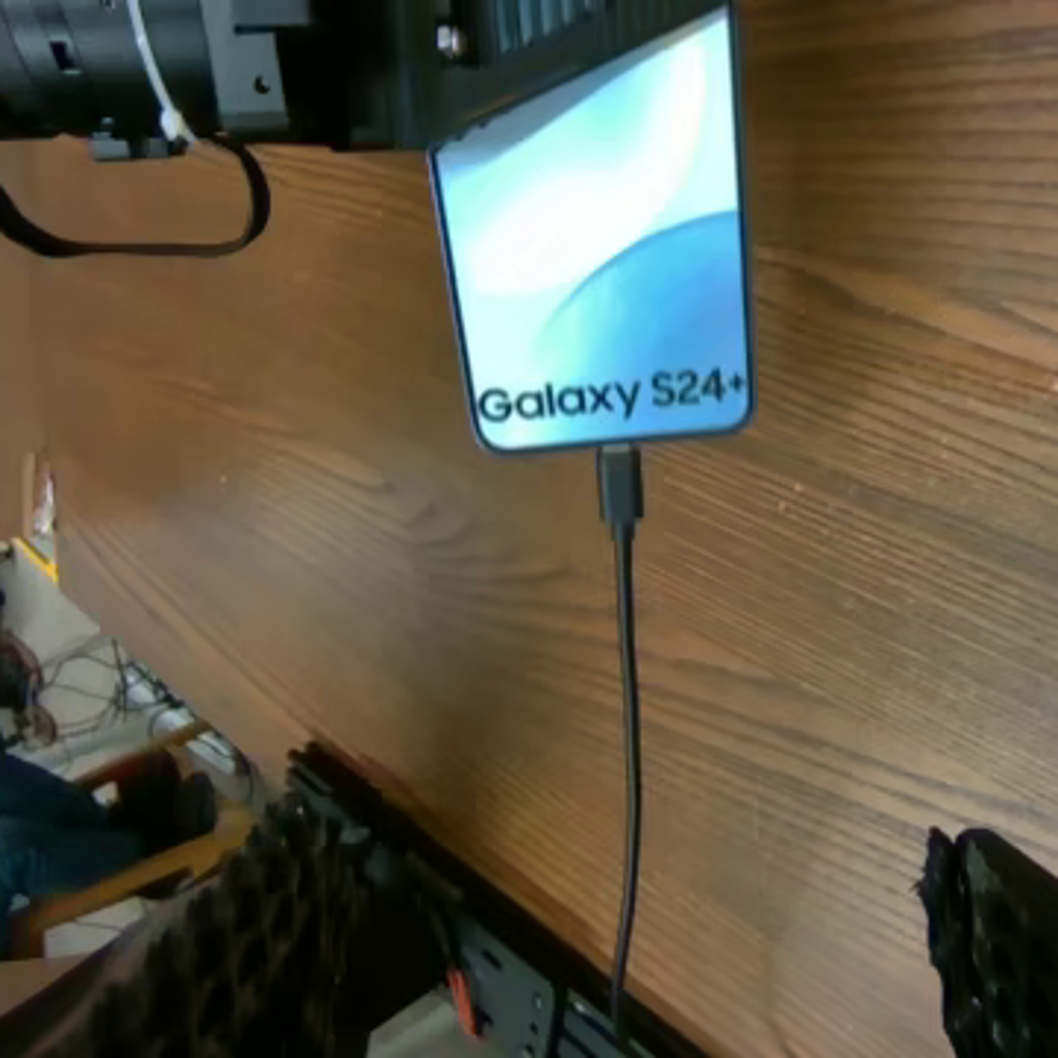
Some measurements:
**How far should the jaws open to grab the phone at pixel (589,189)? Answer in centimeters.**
7 cm

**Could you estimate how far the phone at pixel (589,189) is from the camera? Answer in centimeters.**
23 cm

